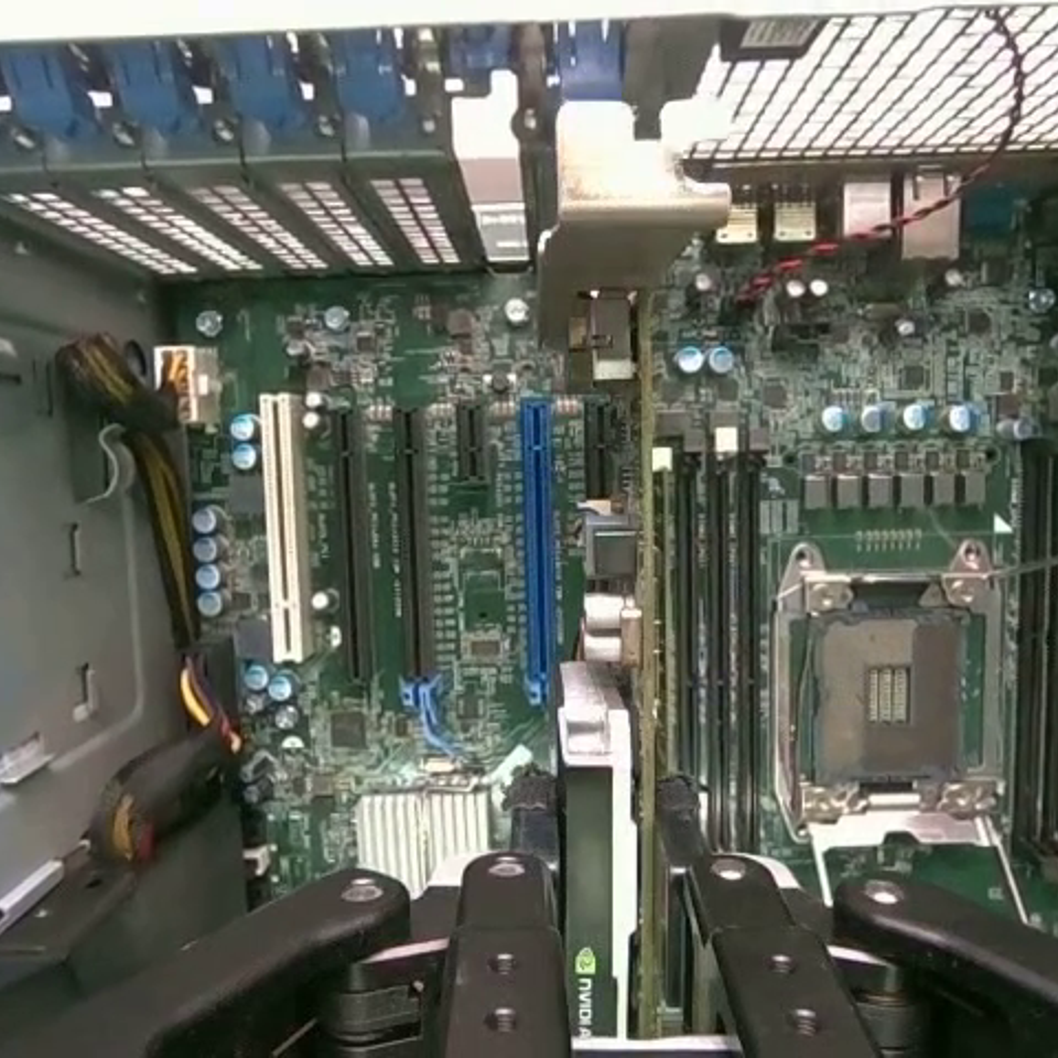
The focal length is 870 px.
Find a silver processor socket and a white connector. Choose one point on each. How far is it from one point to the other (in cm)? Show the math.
Silver processor socket: pixel (889, 695), depth ≈ 29.0 cm
White connector: pixel (281, 530), depth ≈ 27.6 cm
Difference across the image ≈ 20.7 cm
Depth difference = 29.0 - 27.6 = 1.4 cm
Distance = sqrt(difference across the image^2 + depth difference^2) = sqrt(20.7^2 + 1.4^2) = 20.7 cm
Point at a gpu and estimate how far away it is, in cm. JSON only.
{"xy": [598, 816], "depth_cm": 13.2}
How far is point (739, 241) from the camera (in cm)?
26.4
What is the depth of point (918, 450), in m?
0.283
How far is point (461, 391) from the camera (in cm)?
28.3
